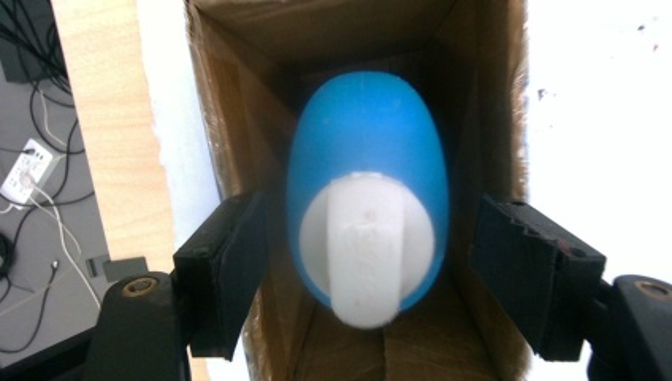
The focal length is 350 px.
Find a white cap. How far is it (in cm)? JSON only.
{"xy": [366, 232], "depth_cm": 7.5}
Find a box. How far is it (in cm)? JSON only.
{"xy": [271, 46], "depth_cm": 15.6}
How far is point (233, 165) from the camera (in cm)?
11.7
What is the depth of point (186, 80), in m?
0.279
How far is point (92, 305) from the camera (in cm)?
112.2
